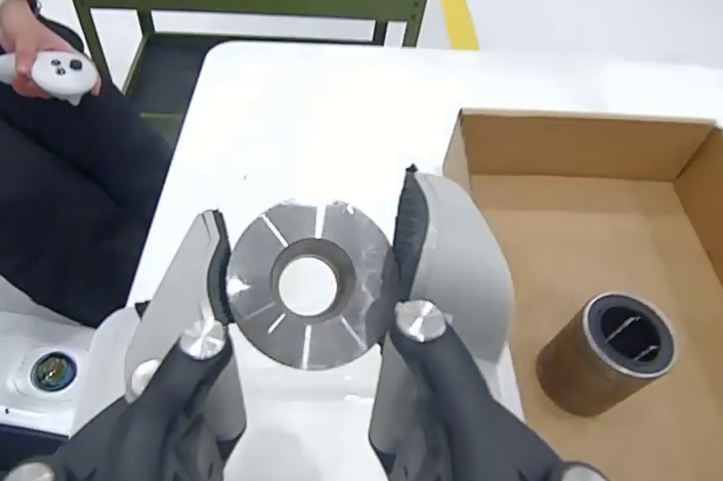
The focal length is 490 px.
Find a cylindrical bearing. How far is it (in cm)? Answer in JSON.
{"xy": [593, 362], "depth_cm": 26.1}
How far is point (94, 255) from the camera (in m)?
0.582
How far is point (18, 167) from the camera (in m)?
0.548
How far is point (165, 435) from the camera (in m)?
0.073
